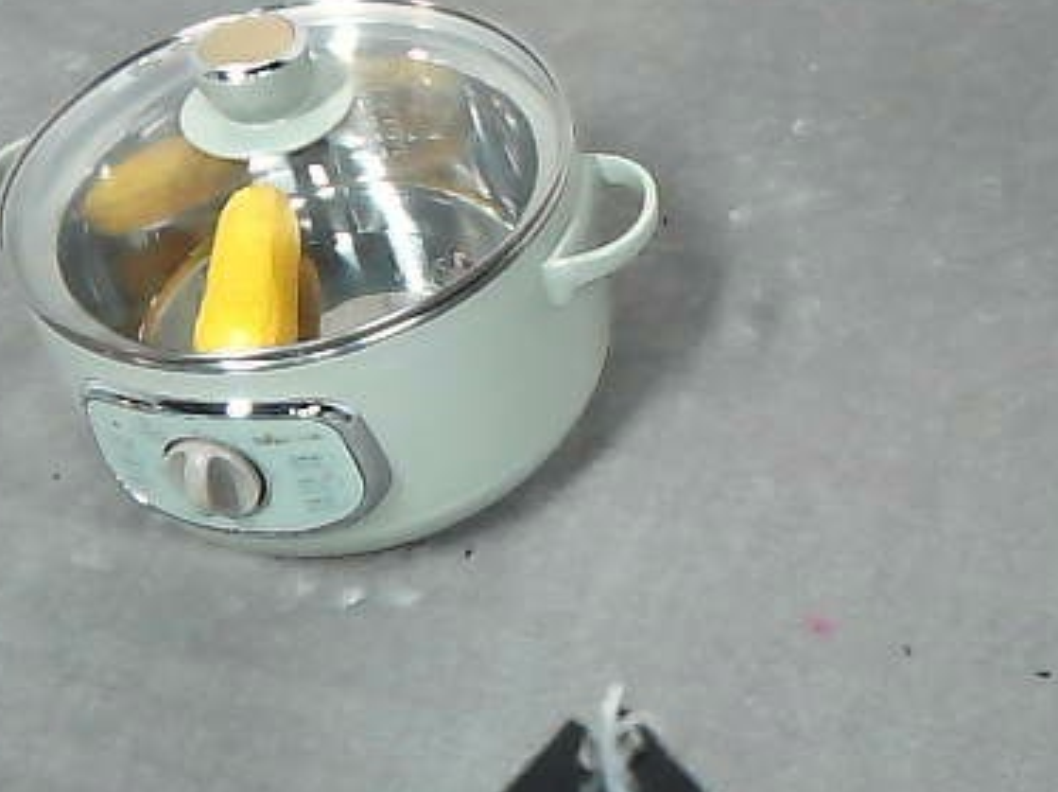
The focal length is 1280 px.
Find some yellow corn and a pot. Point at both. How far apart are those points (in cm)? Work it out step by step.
Yellow corn: pixel (253, 271), depth ≈ 55.9 cm
Pot: pixel (321, 293), depth ≈ 63.2 cm
Difference across the image ≈ 1.3 cm
Depth difference = 63.2 − 55.9 = 7.3 cm
Total distance = √(difference across the image² + depth difference²) = √(1.3² + 7.3²) = 7.4 cm
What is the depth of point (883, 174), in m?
0.696
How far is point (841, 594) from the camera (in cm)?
53.5
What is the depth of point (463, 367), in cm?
49.5
